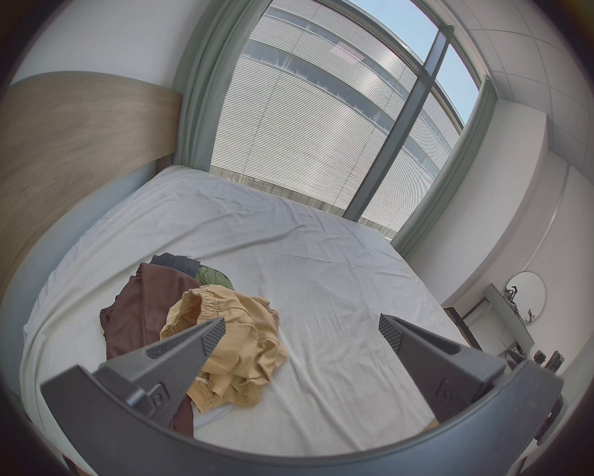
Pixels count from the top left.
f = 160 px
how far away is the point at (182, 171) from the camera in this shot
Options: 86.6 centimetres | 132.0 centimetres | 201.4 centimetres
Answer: 86.6 centimetres
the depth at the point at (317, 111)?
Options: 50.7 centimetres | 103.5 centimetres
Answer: 103.5 centimetres
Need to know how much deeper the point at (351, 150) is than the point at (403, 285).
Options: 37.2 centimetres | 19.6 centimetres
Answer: 37.2 centimetres
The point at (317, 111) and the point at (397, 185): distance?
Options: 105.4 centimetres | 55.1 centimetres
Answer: 105.4 centimetres
